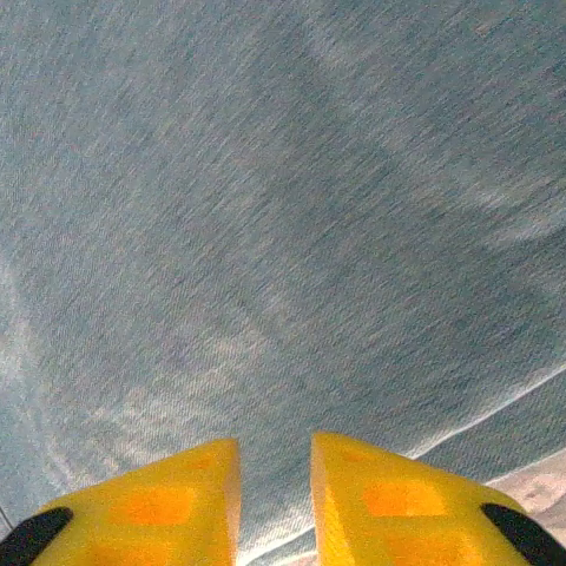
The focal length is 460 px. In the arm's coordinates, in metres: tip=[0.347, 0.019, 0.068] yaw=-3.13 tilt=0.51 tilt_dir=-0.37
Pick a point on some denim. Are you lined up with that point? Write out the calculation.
Denim: at (191, 223)
Spot straight below the gripper: (356, 359)
Error right in the image ≈ -0.057 m
Error up in the image ≈ 0.040 m
Image right, in the arm's axes = (cos(yaw), sin(yaw)) = (cos(-3.13), sin(-3.13)) = (-1.000, -0.012)
Image up, in the arm's axes = (-sin(yaw), cos(yaw)) = (0.012, -1.000)
Move = error right * image right + error up * image up = -0.057 * (-1.000, -0.012) + 0.040 * (0.012, -1.000) = (0.057, -0.039) m
Goal = tip + move = (0.347, 0.019) + (0.057, -0.039) = (0.404, -0.020) m
Length of the move = sqrt(0.057^2 + (-0.039)^2) = 0.069 m
Lined up (within 0.02 m)? 0.069 >= 0.02, so no
